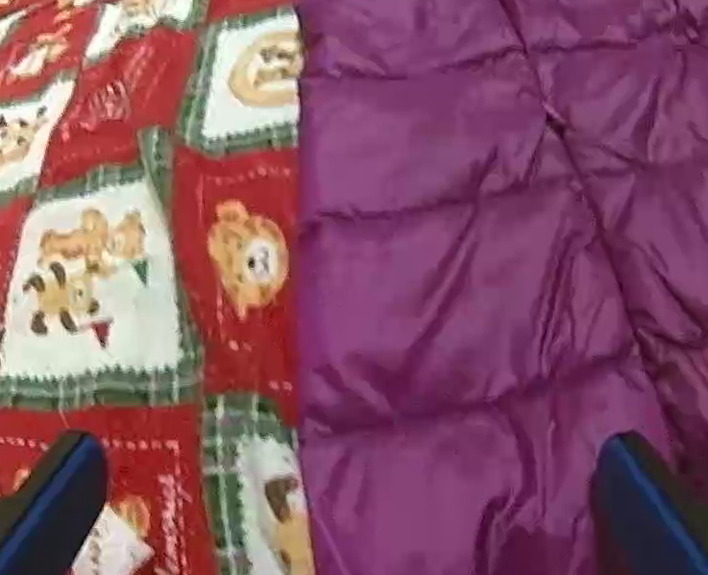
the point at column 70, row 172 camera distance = 8 inches
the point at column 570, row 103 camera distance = 7 inches
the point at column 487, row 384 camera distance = 5 inches
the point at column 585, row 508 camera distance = 4 inches
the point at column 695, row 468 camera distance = 4 inches
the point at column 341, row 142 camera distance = 7 inches
